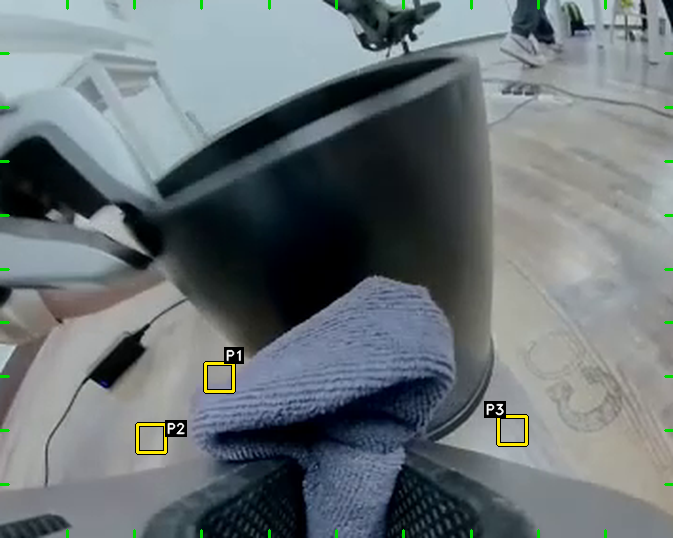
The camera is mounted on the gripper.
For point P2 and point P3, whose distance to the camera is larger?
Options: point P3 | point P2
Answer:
point P2
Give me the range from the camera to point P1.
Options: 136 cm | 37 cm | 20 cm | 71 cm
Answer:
37 cm
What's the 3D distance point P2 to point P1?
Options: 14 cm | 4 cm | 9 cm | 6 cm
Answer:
14 cm
